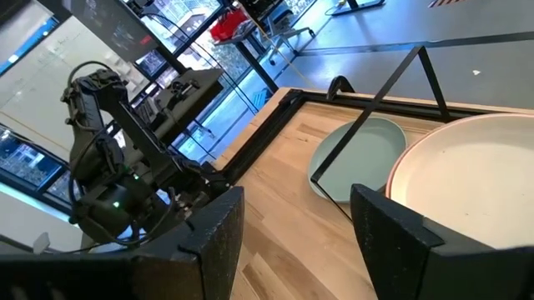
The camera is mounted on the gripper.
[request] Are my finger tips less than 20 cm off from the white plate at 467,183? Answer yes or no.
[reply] no
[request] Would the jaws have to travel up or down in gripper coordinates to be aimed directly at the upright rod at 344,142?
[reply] To aim directly at the upright rod at 344,142, the end effector must shift, in its own frame, down.
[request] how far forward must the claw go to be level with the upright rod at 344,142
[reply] Something like 18.1 cm.
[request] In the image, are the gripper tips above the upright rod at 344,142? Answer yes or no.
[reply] No.
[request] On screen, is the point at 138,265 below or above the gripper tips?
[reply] In the photo, the point at 138,265 is below the gripper tips.
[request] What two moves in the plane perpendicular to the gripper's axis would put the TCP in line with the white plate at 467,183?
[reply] In the gripper frame, pointing the fingers straight at the white plate at 467,183 calls for a shift of 21.9 cm right and 9.3 cm down.
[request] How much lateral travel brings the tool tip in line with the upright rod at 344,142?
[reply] 6.6 cm right to line up with the upright rod at 344,142.
